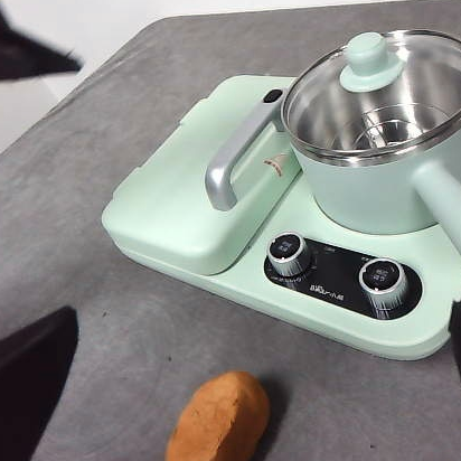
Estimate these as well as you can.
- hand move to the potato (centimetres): 3.0 to the left; 20.8 down; 17.2 forward
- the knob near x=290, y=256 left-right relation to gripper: right
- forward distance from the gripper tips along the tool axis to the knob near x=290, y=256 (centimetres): 26.2
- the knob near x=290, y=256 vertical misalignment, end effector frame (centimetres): 12.0 down
